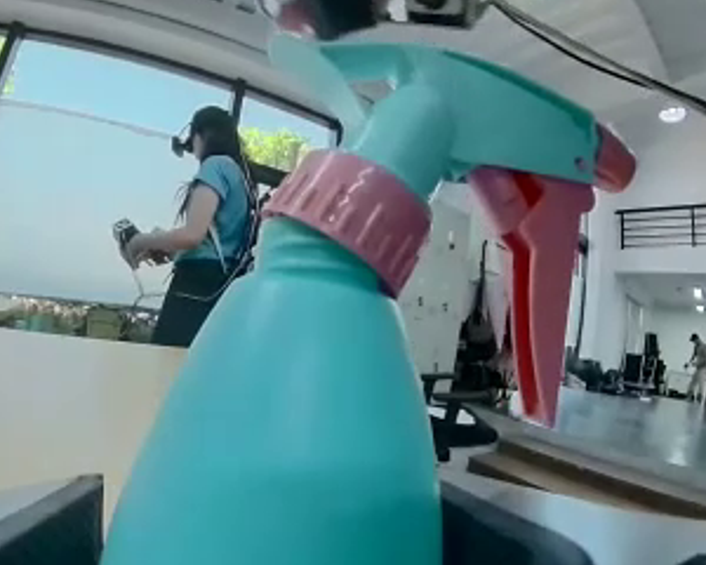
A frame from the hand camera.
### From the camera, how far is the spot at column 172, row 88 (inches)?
87.7

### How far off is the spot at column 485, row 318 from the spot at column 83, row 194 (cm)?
346.4

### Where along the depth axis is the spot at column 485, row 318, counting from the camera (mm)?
3388

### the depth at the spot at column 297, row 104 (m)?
2.837

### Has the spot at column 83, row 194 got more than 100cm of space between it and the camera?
Yep

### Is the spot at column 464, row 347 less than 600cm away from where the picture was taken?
Yep

